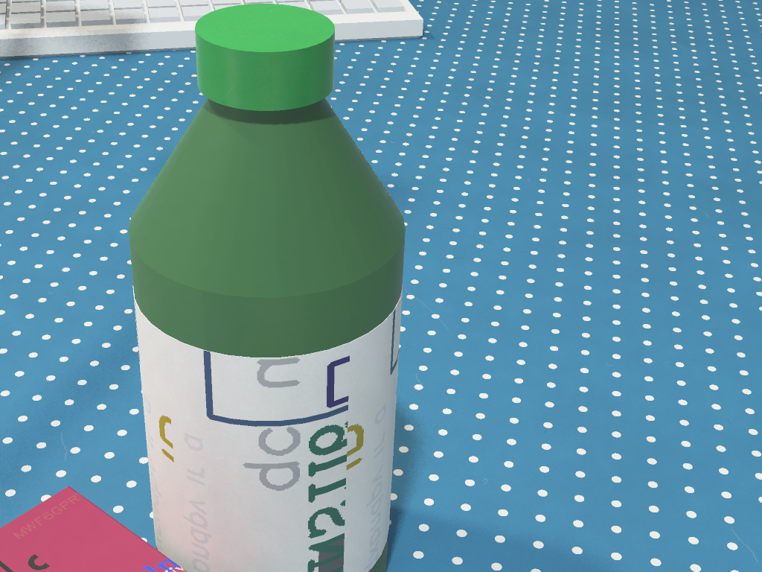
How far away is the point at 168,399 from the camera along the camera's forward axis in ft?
0.905

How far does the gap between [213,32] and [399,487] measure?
17.0 centimetres

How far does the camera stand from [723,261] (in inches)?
19.32

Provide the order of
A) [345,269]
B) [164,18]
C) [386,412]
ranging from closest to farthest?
1. [345,269]
2. [386,412]
3. [164,18]

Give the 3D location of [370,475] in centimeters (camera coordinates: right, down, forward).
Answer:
(-0.3, 4.8, 29.5)

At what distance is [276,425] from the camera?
26.9cm

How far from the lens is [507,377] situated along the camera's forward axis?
41.6cm

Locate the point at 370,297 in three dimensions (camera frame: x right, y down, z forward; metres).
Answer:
(-0.002, 0.003, 0.264)

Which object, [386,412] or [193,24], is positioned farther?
[193,24]

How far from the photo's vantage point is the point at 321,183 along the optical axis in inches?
10.03

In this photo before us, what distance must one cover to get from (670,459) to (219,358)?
0.182m

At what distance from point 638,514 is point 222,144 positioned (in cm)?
18.5

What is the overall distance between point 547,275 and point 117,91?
26.8cm

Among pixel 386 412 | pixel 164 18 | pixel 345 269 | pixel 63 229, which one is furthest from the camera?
pixel 164 18

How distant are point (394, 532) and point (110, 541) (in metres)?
0.086

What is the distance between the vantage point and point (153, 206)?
264mm

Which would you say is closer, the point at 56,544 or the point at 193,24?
the point at 56,544

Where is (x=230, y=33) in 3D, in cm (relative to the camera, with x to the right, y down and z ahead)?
(-3.2, -5.3, 24.8)

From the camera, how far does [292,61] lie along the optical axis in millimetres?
242

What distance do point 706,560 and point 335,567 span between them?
115 mm

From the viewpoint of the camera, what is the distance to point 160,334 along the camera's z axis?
0.267 metres

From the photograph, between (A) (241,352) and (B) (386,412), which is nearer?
(A) (241,352)

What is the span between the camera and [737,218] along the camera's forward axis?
52.3 centimetres
